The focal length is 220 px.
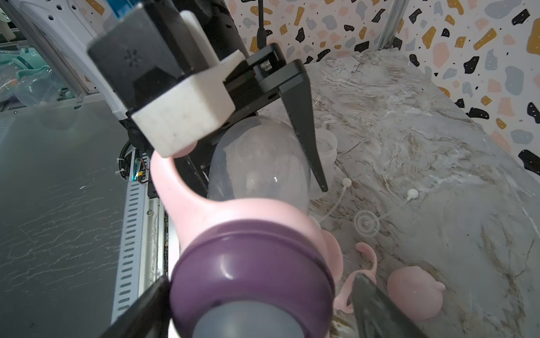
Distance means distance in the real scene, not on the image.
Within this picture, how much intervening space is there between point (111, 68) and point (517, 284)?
592 mm

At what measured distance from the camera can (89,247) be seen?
41.0 centimetres

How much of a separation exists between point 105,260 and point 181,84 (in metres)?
0.45

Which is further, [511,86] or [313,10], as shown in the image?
[313,10]

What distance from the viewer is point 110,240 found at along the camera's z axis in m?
0.42

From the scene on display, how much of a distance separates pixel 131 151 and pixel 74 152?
142mm

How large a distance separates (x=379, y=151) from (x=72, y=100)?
853mm

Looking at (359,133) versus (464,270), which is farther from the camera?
(359,133)

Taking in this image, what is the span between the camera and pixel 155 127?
85mm

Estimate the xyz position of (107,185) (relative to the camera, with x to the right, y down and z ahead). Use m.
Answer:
(-0.357, 0.032, 0.479)

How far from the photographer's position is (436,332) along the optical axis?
34.9 centimetres

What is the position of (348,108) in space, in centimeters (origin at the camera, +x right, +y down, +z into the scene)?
(21.4, -15.4, 60.6)

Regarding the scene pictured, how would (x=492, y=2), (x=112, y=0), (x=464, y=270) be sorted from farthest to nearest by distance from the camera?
(x=492, y=2) → (x=464, y=270) → (x=112, y=0)

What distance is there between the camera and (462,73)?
59.9 cm

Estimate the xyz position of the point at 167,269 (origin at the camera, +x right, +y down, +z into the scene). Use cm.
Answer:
(-18.1, 16.4, 39.3)

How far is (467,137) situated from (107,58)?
718mm

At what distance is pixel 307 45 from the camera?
75.0 centimetres

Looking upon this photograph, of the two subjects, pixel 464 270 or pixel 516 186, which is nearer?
pixel 464 270

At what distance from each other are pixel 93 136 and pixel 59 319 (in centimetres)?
38.2

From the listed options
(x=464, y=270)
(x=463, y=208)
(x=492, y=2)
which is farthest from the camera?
(x=492, y=2)

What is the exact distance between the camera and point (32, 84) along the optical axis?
1.876 ft

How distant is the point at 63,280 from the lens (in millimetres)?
381

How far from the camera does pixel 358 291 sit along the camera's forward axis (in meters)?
0.09
